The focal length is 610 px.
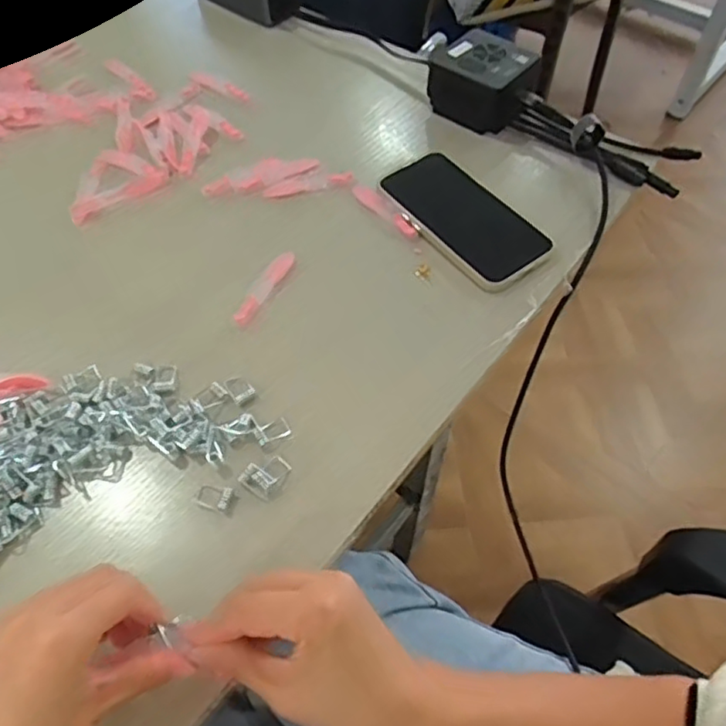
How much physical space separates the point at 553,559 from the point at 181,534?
90.3 cm

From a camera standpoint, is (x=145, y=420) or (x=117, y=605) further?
(x=145, y=420)

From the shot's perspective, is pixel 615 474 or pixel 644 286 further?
pixel 644 286

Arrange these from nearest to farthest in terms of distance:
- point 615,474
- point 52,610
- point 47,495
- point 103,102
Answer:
point 52,610, point 47,495, point 103,102, point 615,474

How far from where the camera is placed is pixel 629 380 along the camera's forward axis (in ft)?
4.141

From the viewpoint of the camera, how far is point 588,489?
1.137 meters

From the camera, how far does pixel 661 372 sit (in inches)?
49.88

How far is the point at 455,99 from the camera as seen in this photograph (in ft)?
1.793

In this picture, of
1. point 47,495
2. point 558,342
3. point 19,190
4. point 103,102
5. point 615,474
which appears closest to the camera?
point 47,495

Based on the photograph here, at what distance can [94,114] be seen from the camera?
22.77 inches

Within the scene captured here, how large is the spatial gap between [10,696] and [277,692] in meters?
0.112

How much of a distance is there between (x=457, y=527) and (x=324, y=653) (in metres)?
0.859

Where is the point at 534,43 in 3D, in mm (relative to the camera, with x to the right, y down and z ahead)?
(360, -672, 1288)

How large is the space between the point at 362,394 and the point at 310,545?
11.8 centimetres

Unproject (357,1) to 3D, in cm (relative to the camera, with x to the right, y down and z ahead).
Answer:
(-1.3, -94.4, 160.0)

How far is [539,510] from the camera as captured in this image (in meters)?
1.131

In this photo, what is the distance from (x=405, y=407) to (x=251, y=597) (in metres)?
0.176

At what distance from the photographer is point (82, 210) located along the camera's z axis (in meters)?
0.517

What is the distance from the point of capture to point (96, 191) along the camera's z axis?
1.723ft

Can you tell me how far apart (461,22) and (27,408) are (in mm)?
1191

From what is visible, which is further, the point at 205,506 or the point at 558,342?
the point at 558,342

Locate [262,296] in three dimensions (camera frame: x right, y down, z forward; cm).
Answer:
(-7.5, -4.9, 45.7)

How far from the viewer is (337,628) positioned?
0.279 metres
